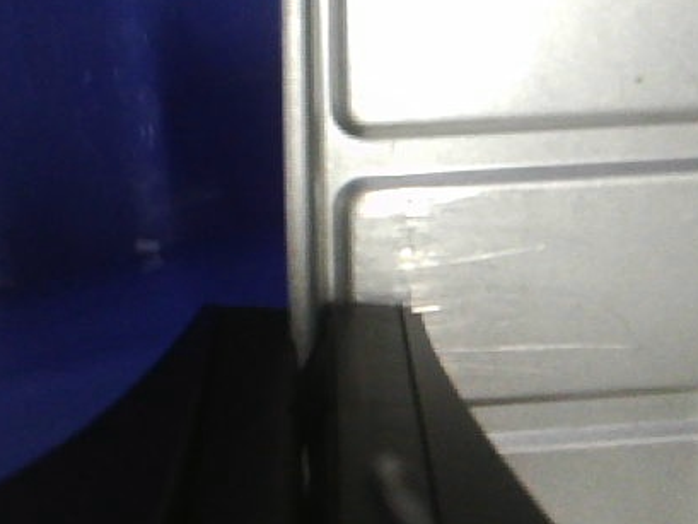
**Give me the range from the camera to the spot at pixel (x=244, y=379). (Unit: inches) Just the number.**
3.8

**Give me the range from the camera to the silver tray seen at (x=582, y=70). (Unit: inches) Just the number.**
4.7

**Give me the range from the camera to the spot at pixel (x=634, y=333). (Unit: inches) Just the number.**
5.2

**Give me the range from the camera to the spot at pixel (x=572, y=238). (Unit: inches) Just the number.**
5.0

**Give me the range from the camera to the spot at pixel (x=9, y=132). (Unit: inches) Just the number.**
12.5

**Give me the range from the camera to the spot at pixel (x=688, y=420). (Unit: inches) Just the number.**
5.5

